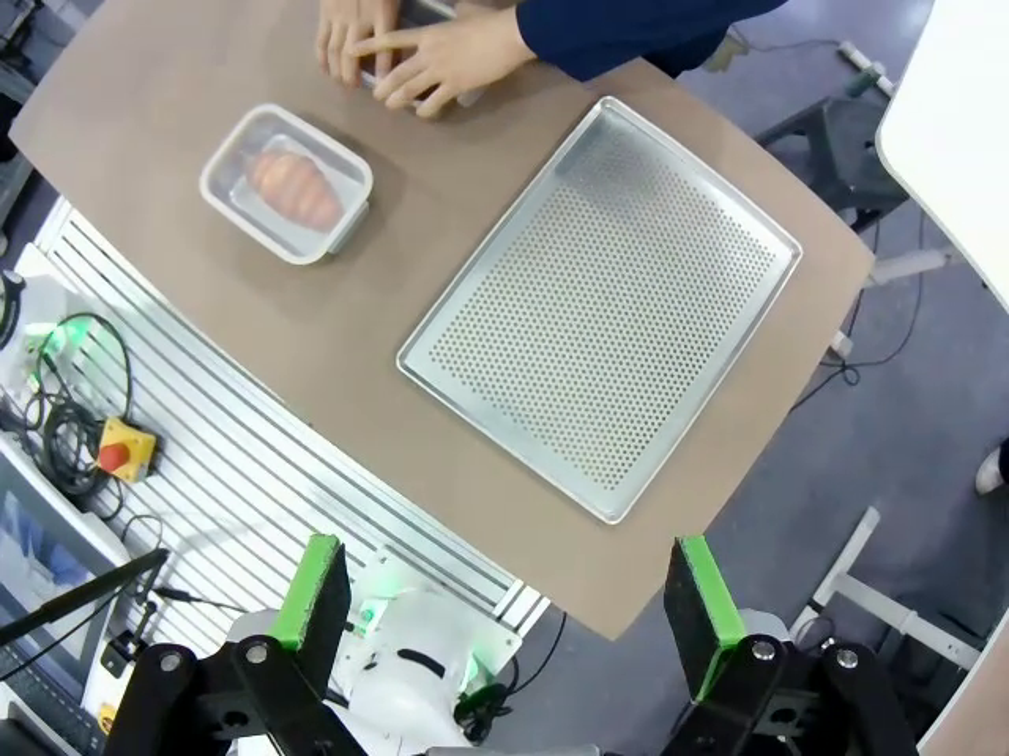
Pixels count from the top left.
**Moving sideways, through which edge could the croissant leave the frame after the shorter trip: right or left?**
left

**Which side of the croissant would you tap to send it toward the middle of the picture, right or left?**
left

